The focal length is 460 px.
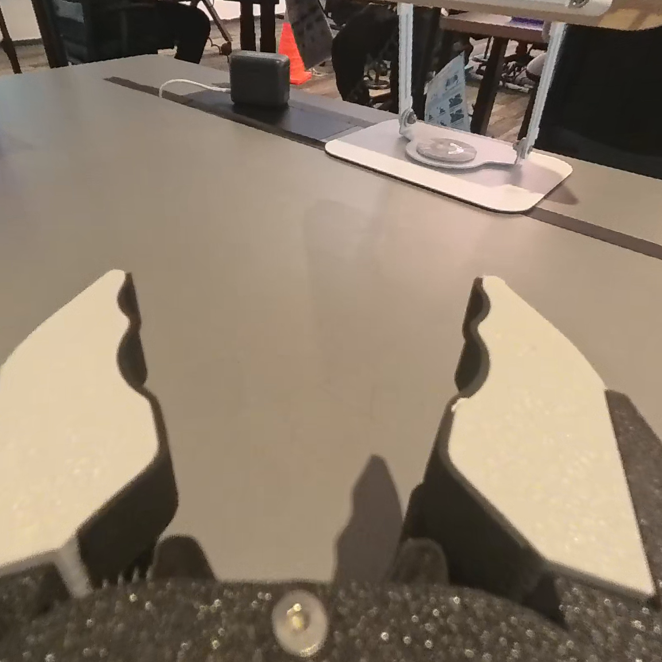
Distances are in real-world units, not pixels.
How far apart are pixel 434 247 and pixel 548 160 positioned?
0.795 feet

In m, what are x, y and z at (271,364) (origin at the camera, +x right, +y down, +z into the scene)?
(-0.033, 0.016, 0.252)

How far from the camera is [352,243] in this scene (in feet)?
1.161

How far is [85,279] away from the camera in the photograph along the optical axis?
29.7 cm

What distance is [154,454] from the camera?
0.071m

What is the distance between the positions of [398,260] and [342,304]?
69mm

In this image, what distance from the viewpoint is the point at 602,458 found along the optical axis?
0.077m

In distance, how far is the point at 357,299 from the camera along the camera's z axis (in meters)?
0.301

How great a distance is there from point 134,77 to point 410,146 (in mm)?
488

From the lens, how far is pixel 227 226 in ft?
1.180

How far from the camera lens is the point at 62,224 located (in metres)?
0.348

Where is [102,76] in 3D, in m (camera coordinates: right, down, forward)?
(-0.365, -0.410, 0.690)

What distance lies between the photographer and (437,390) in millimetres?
248

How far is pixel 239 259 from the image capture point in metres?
0.327

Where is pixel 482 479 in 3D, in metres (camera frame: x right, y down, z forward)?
(0.022, 0.021, 0.072)
